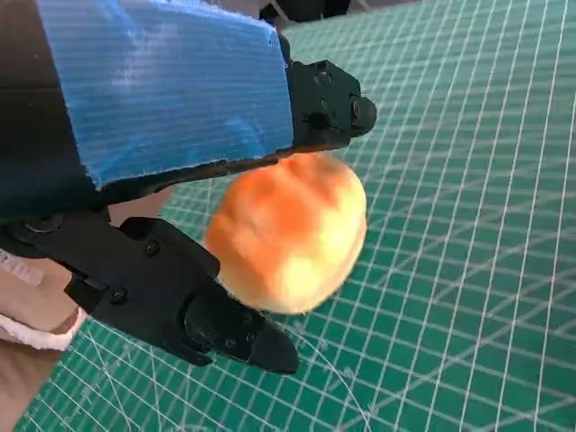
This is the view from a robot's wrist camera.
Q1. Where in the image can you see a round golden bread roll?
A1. [293, 229]

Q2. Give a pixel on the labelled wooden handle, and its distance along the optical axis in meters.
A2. The camera can't see the labelled wooden handle from here.

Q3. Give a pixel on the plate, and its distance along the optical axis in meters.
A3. I can't tell, because I don't see any plate.

